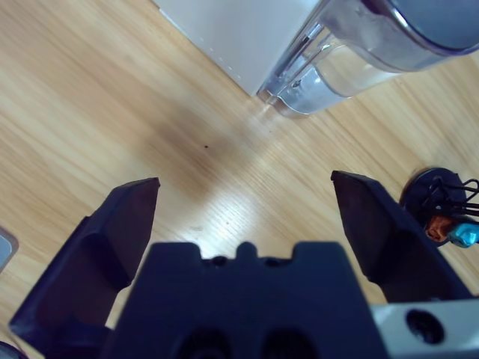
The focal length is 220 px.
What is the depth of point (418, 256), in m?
0.067
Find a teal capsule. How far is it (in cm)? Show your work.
Position in the image: (465, 235)
Opposite edges: (463, 224), (463, 247)
Apparent size = 247 - 224 = 23 px
Real size ≈ 2.5 cm
Distance from the camera = focal length * real size / apparent size = 220 * 2.5 / 23 = 23.9 cm
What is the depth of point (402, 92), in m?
0.282
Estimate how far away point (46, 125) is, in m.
0.213
